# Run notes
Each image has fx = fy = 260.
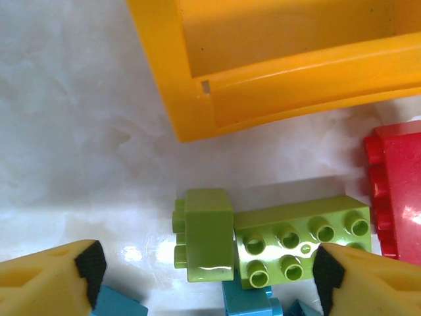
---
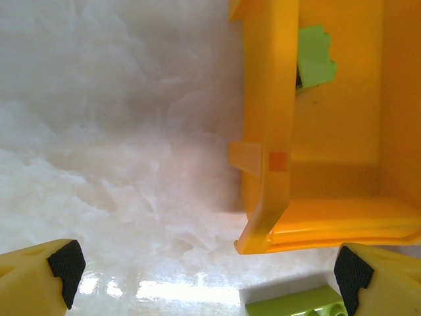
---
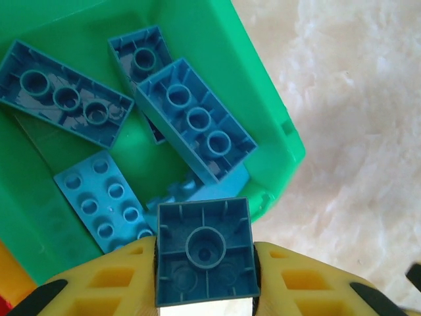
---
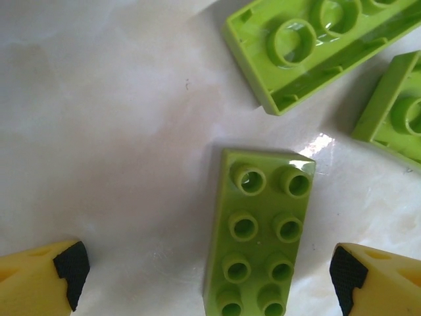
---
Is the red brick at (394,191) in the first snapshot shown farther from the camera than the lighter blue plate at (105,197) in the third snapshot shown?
no
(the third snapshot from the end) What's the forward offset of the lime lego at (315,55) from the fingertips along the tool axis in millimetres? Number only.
84
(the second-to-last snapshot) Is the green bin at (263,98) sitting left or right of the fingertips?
right
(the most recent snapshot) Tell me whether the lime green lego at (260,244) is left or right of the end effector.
right
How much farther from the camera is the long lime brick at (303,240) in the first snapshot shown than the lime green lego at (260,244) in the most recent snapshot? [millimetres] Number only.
27
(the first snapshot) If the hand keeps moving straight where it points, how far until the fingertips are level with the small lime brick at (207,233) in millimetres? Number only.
11
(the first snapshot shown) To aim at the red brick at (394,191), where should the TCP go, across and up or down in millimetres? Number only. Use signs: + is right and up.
[+80, +12]
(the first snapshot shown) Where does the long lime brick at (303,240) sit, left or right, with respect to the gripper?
right
